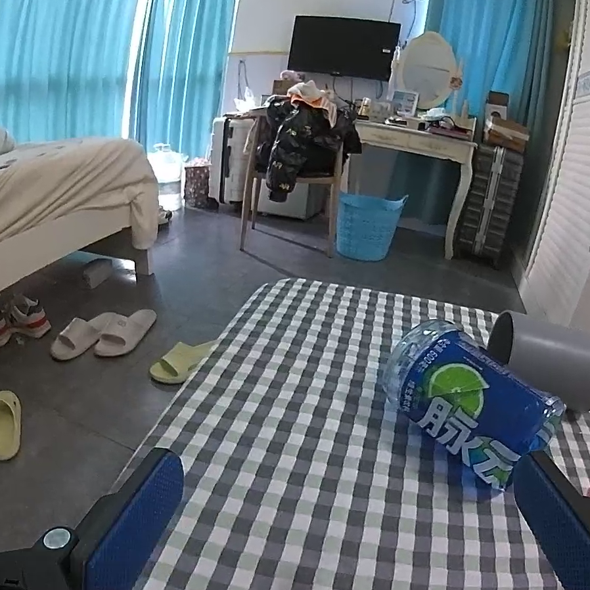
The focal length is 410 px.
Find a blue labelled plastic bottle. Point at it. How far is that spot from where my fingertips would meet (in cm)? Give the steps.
Where the fingertips would meet: at (346, 443), depth ~ 13.1 cm
Blue labelled plastic bottle: at (487, 417), depth ~ 21.5 cm
Forward = object depth - fingertip depth = 21.5 - 13.1 = 8.4 cm
Right of the fingertips ~ 7.9 cm
Down from the fingertips ~ 1.0 cm
Total distance = sqrt(forward**2 + right**2 + down**2) = sqrt(8.4**2 + 7.9**2 + 1.0**2) = 11.6 cm
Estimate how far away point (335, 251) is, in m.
2.13
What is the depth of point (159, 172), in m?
2.43
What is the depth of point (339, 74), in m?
2.30
